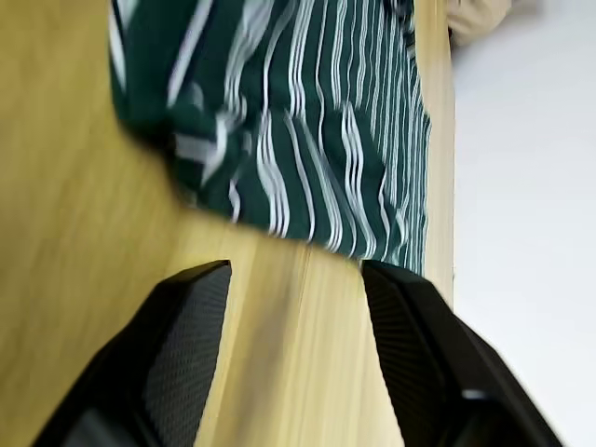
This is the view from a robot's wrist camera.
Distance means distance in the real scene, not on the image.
Query: What's the as-the-crow-flies distance from the spot at (155, 223) to the spot at (271, 233)?
Result: 5.5 centimeters
Query: Say the depth of the spot at (271, 233).
Result: 13.6 centimeters
Query: how far apart the spot at (312, 304) and the spot at (334, 83)
Result: 14.3 centimeters
Query: Find the distance between the spot at (126, 41) and the spot at (142, 100).
Result: 1.7 centimeters
Query: Is the spot at (312, 304) or is the spot at (126, 41) the farther one from the camera?
Result: the spot at (312, 304)
Query: Is the gap between the camera and the spot at (430, 291) smaller than 20 centimeters? (Y/N)
Result: Y
